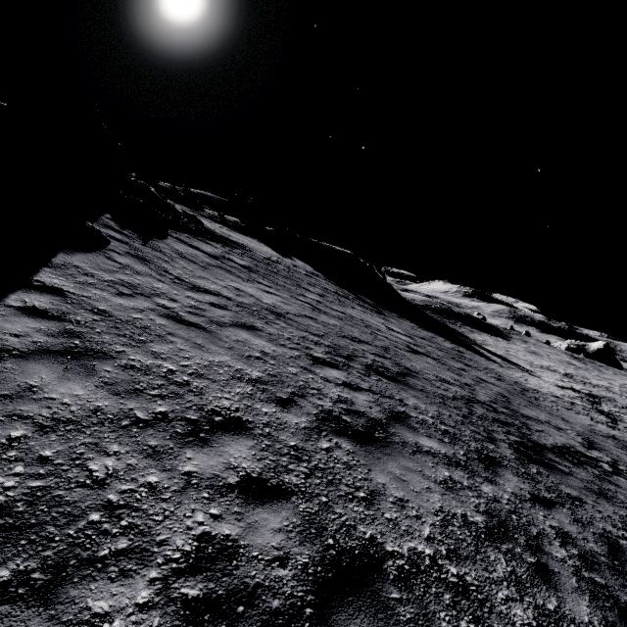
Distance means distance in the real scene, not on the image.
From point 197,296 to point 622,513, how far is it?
37.5ft

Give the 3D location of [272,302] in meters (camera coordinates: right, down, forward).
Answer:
(-1.50, -0.42, 11.59)

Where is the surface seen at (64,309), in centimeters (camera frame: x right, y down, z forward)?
(-400, -7, 503)

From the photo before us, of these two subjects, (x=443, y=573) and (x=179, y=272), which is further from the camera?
(x=179, y=272)

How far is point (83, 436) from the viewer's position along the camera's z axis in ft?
10.1

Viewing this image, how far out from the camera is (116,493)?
8.84 ft

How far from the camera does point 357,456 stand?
15.6 ft

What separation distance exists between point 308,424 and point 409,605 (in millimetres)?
2489

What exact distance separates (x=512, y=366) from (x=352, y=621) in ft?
96.7

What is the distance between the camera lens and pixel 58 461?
2.73 m

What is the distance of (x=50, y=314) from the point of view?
4.72 metres

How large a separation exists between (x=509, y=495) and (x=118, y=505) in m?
6.27

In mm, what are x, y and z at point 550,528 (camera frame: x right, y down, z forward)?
(3936, 3577, 5215)

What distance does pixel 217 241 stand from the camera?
65.6 feet

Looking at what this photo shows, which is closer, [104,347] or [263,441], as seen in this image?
[263,441]

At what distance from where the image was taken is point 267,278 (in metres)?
15.6

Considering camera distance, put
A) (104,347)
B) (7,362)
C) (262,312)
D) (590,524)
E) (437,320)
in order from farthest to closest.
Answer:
(437,320), (262,312), (590,524), (104,347), (7,362)

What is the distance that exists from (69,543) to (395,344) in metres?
13.1

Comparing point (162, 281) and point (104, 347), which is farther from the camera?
point (162, 281)

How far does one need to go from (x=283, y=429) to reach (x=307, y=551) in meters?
1.76

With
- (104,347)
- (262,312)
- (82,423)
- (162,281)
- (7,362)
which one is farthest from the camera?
(262,312)

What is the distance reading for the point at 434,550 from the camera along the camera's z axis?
366 centimetres

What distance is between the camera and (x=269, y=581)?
257 cm
